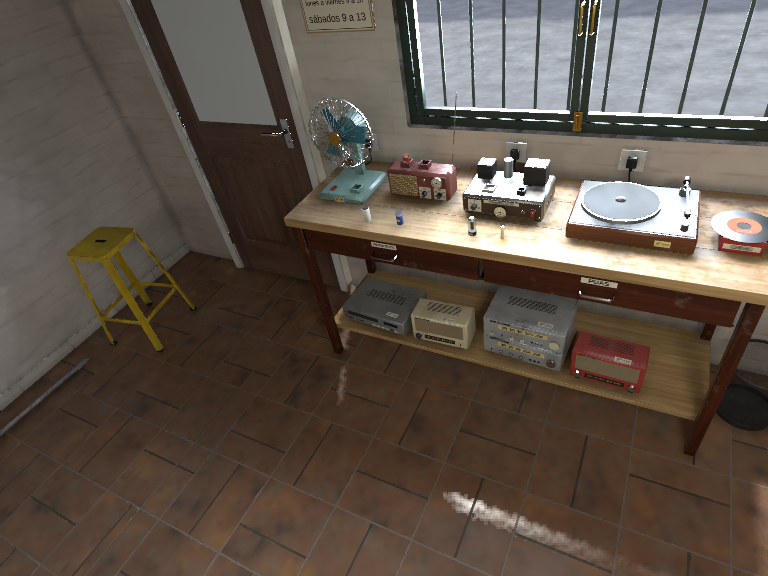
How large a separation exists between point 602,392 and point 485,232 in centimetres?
83.8

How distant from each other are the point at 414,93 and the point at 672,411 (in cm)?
163.0

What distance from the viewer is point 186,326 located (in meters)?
3.013

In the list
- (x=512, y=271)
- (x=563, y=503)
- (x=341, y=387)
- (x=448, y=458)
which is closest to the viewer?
(x=512, y=271)

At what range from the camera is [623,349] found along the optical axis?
1.945 m

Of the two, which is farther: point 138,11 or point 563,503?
point 138,11

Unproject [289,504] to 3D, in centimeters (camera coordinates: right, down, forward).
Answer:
(-39.1, 89.7, 204.8)

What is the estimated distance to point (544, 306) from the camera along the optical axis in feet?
6.905

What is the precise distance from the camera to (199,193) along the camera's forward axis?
3160 millimetres

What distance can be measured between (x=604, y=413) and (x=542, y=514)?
1.801ft

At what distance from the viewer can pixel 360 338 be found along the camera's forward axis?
2710 millimetres

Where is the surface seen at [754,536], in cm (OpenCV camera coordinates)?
(127.5, 85.5, 170.2)

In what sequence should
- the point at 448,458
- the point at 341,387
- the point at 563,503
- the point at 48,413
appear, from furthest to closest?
1. the point at 48,413
2. the point at 341,387
3. the point at 448,458
4. the point at 563,503

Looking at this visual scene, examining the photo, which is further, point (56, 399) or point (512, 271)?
point (56, 399)

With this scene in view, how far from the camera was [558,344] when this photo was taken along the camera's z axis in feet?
6.530

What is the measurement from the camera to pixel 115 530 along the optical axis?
207.9cm

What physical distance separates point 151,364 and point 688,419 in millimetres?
2697

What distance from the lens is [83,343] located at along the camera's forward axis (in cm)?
304.1

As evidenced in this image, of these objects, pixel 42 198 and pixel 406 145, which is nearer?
pixel 406 145

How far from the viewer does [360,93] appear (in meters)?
2.165

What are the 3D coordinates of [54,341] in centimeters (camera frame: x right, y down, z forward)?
(-193.7, 31.5, 290.8)

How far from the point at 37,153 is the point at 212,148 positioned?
0.901 m

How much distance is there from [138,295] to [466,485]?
2512 millimetres
